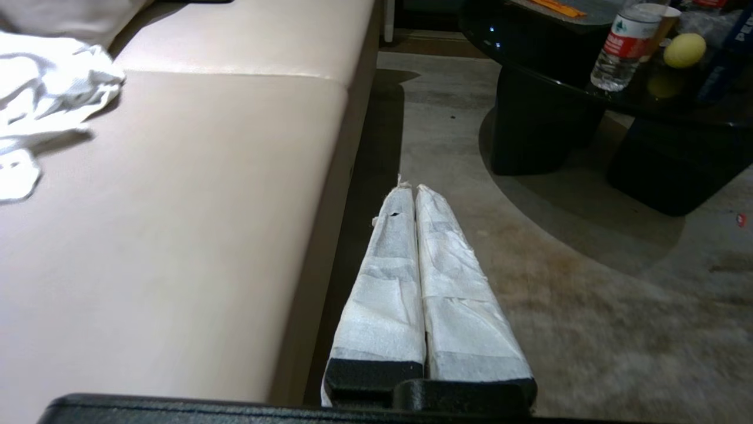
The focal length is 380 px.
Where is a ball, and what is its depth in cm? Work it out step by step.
Location: (684, 49)
Edges: (684, 33), (684, 68)
Size in pixels = 68 − 33 = 35 px
Real size ≈ 6.7 cm
Distance from the camera = focal length × real size ÷ size in pixels = 380 × 6.7 ÷ 35 = 72.7 cm
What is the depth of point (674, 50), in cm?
76.0
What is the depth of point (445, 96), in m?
1.564
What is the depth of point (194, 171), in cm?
49.4
